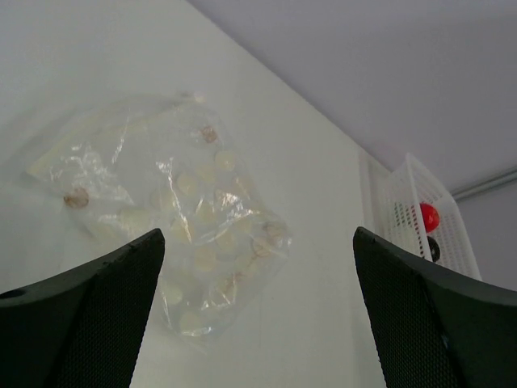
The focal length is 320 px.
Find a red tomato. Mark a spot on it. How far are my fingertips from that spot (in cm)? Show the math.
Where the fingertips would meet: pixel (257, 234), depth ≈ 14.9 cm
Red tomato: pixel (430, 213), depth ≈ 76.4 cm
Forward = object depth - fingertip depth = 76.4 - 14.9 = 61.5 cm
Right of the fingertips ≈ 41.3 cm
Down from the fingertips ≈ 2.4 cm
Straight-line distance = √(forward² + right² + down²) = √(61.5² + 41.3² + 2.4²) = 74.1 cm
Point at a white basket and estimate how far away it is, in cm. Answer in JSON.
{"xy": [412, 186], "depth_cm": 66.3}
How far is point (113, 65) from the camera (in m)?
0.383
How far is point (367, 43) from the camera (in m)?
0.591
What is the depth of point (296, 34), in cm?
58.9
